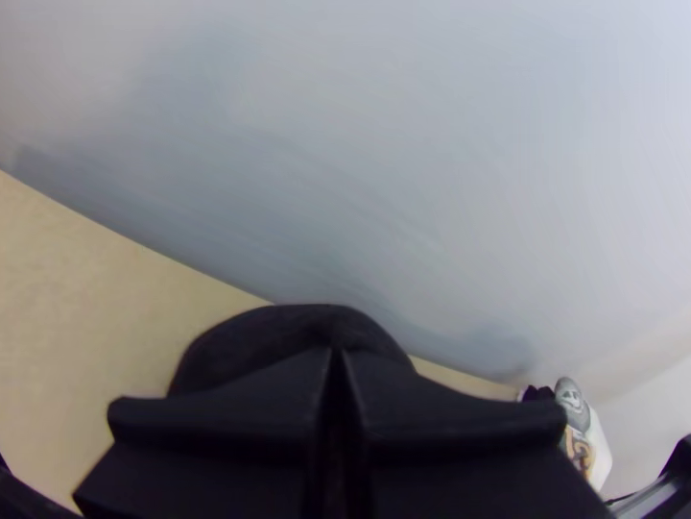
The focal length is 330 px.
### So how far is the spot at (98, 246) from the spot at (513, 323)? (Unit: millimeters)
742 mm

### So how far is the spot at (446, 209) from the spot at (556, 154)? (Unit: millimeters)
170 mm

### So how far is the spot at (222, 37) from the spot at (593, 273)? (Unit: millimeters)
703 mm

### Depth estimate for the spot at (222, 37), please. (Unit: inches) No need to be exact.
10 in

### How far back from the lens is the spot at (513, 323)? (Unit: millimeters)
647 mm

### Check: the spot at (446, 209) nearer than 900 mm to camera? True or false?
True

